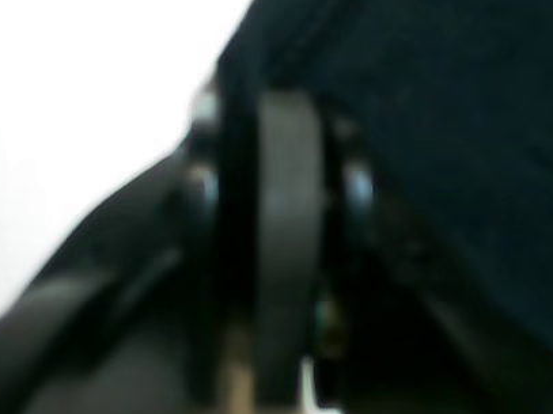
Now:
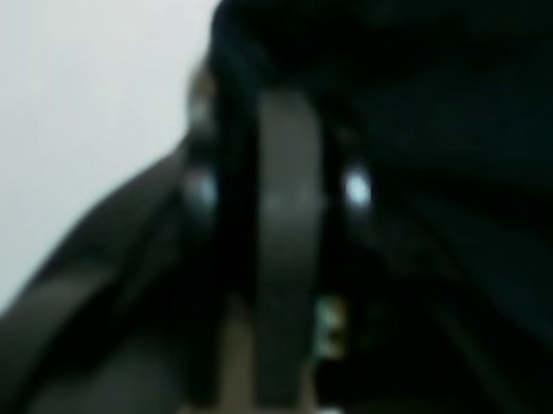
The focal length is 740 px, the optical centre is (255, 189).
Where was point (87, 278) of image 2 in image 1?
on the gripper
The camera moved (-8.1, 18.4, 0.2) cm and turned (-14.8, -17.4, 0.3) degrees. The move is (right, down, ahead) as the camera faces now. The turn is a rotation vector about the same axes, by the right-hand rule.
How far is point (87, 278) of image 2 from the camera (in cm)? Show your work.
Match in image 1: it moves with the camera, so can't triangulate
Estimated depth ≈ 8.0 cm
